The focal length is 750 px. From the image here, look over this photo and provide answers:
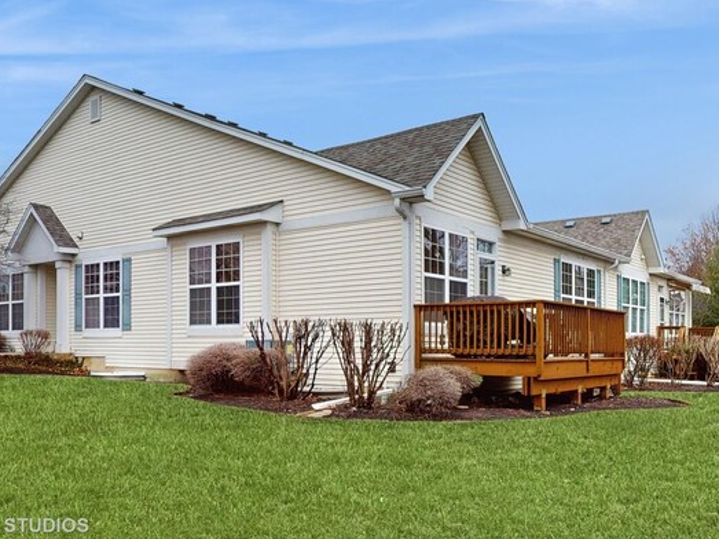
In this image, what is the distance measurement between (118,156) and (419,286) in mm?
8698

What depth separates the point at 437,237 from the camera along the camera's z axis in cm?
1319

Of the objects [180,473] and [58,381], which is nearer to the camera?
[180,473]

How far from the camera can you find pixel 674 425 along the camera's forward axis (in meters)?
9.49

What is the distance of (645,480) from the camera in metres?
6.76

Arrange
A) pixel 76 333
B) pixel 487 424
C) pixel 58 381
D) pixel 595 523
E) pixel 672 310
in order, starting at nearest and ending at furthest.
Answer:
pixel 595 523
pixel 487 424
pixel 58 381
pixel 76 333
pixel 672 310

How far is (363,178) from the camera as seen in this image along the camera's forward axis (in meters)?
12.4

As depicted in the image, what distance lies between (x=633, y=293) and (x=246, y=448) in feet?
63.7

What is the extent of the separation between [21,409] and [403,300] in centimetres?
596

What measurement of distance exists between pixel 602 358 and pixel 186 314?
26.5 feet

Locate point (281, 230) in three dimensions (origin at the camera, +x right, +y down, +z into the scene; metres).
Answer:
(-1.47, -0.74, 13.96)

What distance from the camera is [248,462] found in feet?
22.6

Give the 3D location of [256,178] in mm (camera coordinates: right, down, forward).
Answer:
(-2018, -1790, 14513)

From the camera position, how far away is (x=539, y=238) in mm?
17168

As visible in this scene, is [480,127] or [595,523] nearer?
[595,523]

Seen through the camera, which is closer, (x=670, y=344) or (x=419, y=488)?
(x=419, y=488)

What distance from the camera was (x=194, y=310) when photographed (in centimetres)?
1512

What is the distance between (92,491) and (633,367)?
14598 mm

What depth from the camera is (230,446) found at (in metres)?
7.53

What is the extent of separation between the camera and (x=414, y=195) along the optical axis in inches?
466

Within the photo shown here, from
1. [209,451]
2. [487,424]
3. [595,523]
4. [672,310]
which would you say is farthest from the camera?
[672,310]

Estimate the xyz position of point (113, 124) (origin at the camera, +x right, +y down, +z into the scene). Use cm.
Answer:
(-582, -343, 1742)

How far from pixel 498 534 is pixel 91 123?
15.7m
